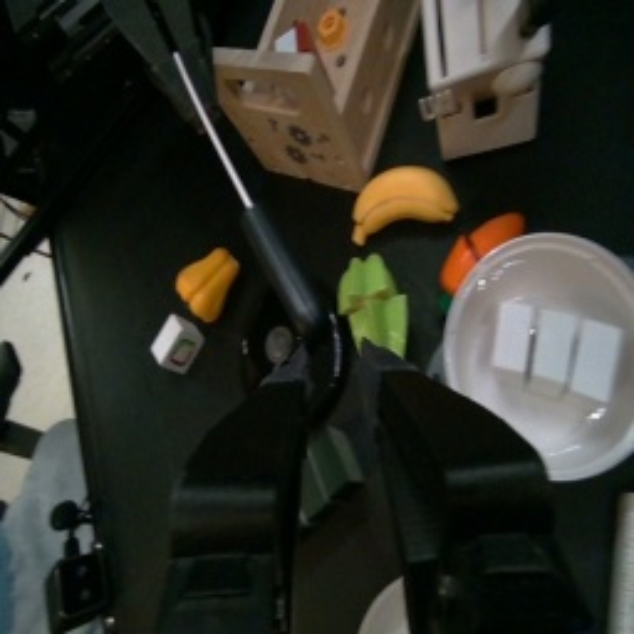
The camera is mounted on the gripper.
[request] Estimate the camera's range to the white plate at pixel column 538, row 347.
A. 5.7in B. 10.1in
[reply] B. 10.1in
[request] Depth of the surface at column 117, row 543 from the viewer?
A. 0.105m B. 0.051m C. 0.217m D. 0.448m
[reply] D. 0.448m
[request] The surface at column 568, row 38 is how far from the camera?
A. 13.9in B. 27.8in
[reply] A. 13.9in
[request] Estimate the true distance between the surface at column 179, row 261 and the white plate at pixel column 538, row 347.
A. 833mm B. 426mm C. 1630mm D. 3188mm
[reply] B. 426mm
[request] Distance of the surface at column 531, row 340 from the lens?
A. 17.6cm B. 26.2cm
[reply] B. 26.2cm
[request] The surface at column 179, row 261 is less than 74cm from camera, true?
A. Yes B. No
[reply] A. Yes
